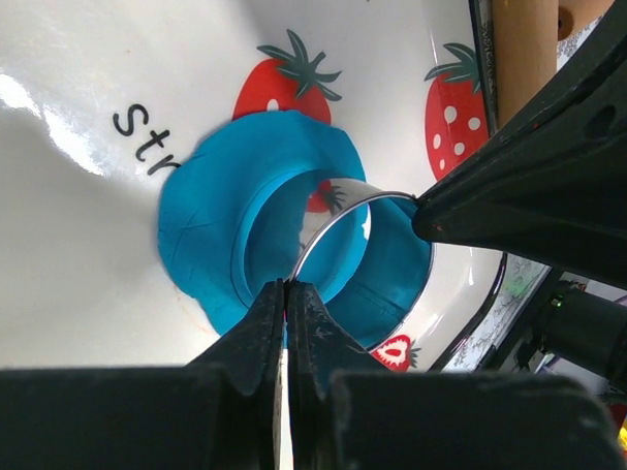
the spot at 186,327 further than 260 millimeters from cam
No
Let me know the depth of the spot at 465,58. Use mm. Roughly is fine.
228 millimeters
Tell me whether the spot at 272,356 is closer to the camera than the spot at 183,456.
No
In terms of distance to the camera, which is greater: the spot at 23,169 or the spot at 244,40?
The spot at 244,40
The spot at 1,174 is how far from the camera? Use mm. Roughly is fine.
119 millimeters
